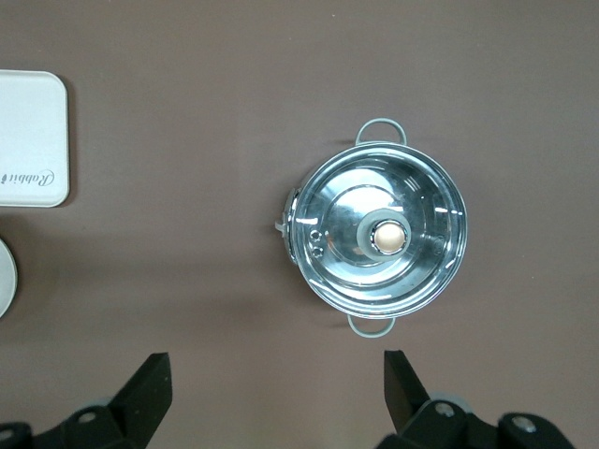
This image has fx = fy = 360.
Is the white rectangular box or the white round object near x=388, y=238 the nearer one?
the white round object

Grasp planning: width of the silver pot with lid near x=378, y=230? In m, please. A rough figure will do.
~0.24 m

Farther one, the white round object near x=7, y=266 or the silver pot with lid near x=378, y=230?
the white round object

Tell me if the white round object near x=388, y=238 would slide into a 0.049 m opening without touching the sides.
yep

